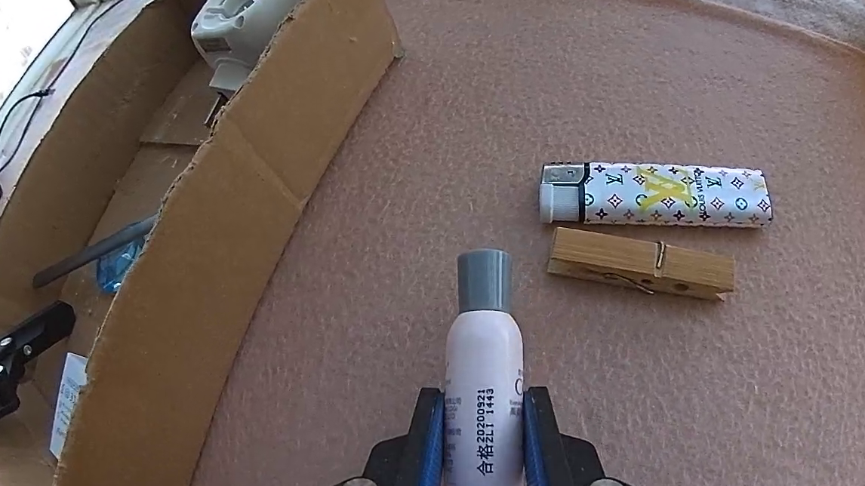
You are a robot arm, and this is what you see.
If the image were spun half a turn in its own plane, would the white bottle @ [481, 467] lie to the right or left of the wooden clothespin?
right
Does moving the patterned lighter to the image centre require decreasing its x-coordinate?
yes
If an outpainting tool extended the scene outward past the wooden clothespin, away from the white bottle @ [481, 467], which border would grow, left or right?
right
